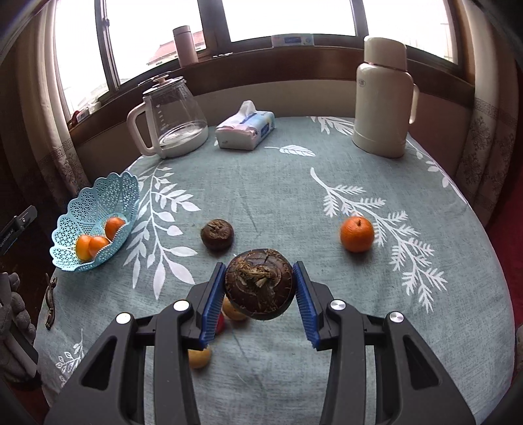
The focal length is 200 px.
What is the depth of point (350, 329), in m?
0.061
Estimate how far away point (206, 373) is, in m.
0.132
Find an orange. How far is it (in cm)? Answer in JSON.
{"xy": [356, 230], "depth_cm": 19.0}
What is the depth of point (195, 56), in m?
0.490
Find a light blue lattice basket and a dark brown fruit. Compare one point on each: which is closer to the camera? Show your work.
Light blue lattice basket: pixel (115, 195), depth ≈ 32.3 cm
Dark brown fruit: pixel (260, 286), depth ≈ 9.9 cm
Comparison: 9.9 < 32.3
Closer to the camera: dark brown fruit
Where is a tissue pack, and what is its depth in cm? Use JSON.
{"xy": [247, 127], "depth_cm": 38.7}
